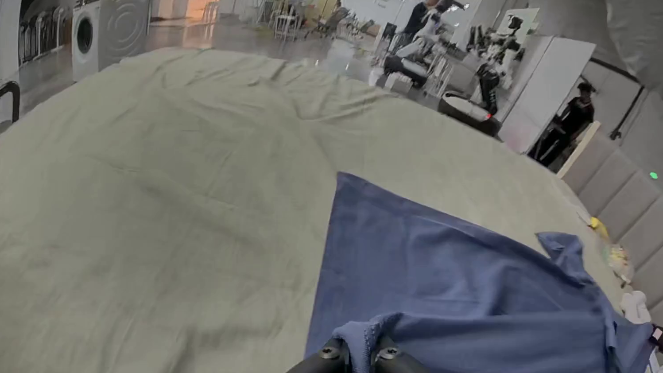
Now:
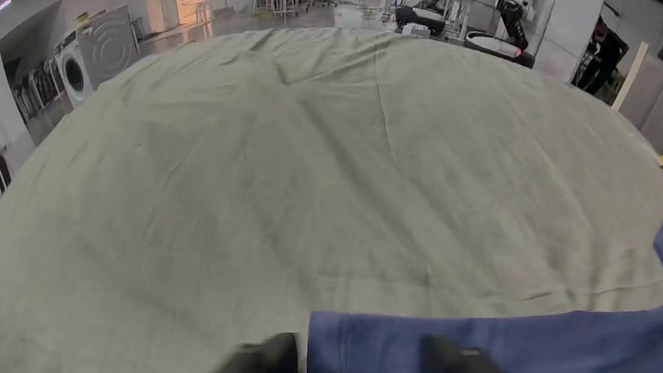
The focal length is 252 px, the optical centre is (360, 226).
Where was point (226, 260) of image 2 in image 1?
[271, 216]
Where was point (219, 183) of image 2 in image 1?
[262, 175]
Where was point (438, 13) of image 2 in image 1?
[423, 67]
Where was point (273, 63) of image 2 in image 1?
[288, 96]
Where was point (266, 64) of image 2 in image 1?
[283, 95]
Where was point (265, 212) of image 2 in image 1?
[293, 197]
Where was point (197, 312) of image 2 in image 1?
[252, 239]
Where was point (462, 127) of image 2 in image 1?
[412, 174]
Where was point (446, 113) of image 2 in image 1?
[403, 163]
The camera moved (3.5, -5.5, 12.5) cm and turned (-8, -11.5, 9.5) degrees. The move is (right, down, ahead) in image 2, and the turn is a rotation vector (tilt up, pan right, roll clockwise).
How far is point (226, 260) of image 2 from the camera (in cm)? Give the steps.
Match in image 1: (271, 216)
Lens distortion: too large to triangulate
Depth ≈ 13.5 cm
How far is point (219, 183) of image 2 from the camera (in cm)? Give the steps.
Match in image 1: (262, 175)
Lens distortion: too large to triangulate
Depth ≈ 17.1 cm
